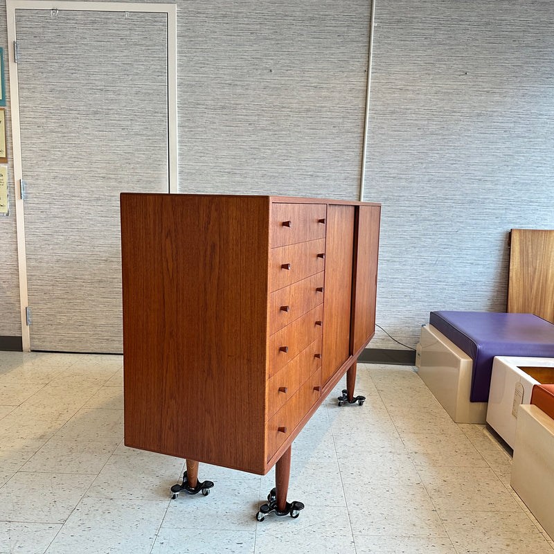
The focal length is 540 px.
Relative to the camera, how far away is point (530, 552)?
64.9 inches

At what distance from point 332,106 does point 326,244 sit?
1.70m

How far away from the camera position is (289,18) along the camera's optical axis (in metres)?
3.29

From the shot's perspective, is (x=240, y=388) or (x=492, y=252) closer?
(x=240, y=388)

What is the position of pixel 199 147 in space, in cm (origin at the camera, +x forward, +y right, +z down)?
(343, -50, -83)

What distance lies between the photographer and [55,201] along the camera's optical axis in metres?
3.49

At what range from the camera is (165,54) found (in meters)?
3.34

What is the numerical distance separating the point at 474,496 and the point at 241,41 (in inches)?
110

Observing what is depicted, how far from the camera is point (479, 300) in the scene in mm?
3512

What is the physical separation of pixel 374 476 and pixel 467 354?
2.87 feet

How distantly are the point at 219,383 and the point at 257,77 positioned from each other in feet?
7.86

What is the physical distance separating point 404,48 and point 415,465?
245 cm

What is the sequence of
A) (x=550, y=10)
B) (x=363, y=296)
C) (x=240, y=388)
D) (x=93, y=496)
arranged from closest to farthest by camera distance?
1. (x=240, y=388)
2. (x=93, y=496)
3. (x=363, y=296)
4. (x=550, y=10)

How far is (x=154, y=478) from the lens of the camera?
2.04 metres

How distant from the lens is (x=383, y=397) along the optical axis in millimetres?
2986

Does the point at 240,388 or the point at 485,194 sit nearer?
the point at 240,388

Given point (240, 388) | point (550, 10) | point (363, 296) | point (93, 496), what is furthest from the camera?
point (550, 10)

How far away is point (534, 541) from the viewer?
170 centimetres

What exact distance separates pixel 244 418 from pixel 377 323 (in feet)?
7.19

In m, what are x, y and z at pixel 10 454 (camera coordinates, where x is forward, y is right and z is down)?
(2.20, -1.09, 0.73)

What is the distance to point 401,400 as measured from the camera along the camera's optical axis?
2938 mm

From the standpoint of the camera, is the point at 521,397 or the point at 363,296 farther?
the point at 363,296

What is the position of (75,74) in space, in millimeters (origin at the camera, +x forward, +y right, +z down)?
(3367, -1262, -1271)
